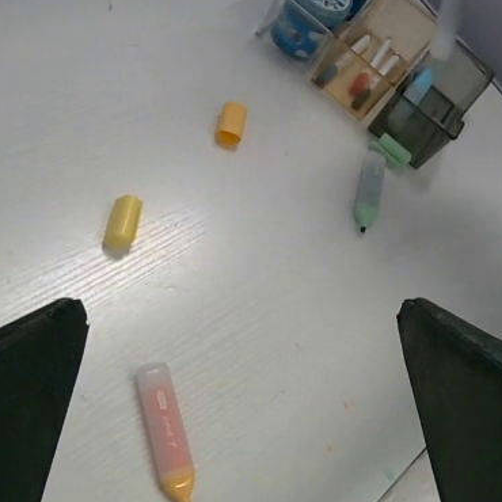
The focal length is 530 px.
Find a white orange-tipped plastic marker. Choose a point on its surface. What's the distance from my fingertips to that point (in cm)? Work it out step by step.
Where the fingertips would meet: pixel (240, 308), depth ≈ 14.9 cm
White orange-tipped plastic marker: pixel (174, 467), depth ≈ 34.7 cm
Ahead = object depth − fingertip depth = 34.7 − 14.9 = 19.8 cm
Right of the fingertips ≈ -5.2 cm
Down from the fingertips ≈ 12.6 cm
Straight-line distance = √(ahead² + right² + down²) = √(19.8² + (-5.2)² + 12.6²) = 24.0 cm
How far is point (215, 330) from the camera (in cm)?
41.3
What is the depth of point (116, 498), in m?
0.335
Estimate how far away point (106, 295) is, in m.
0.391
